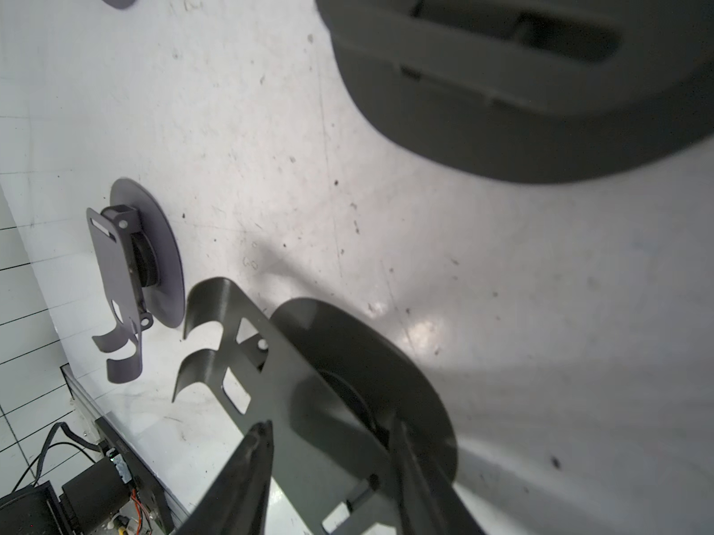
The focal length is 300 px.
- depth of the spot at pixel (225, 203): 4.5 in.
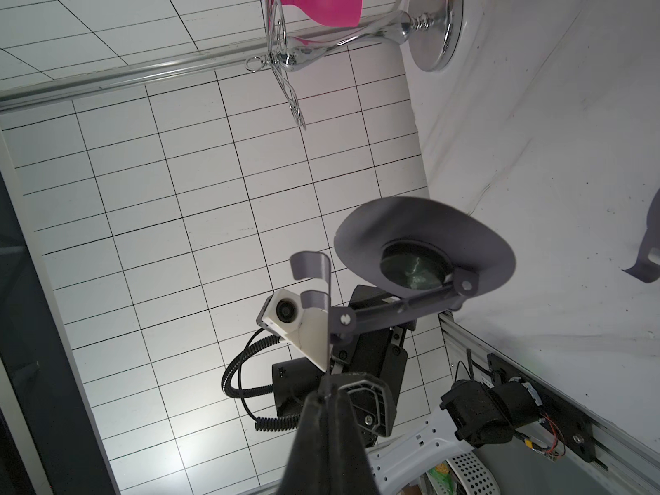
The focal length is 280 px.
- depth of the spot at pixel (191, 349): 28.1 in.
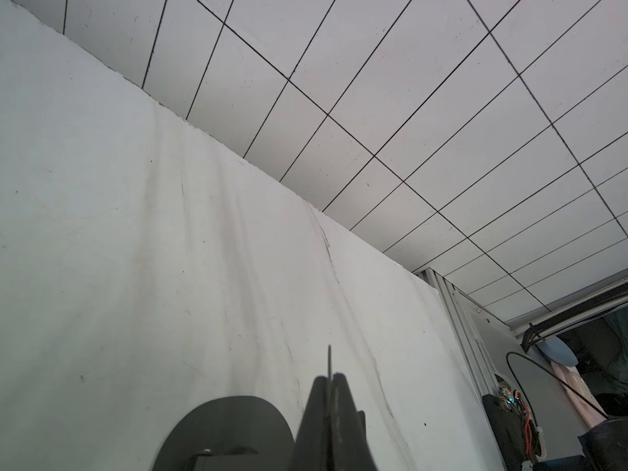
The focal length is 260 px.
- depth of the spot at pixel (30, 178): 6.4 in.
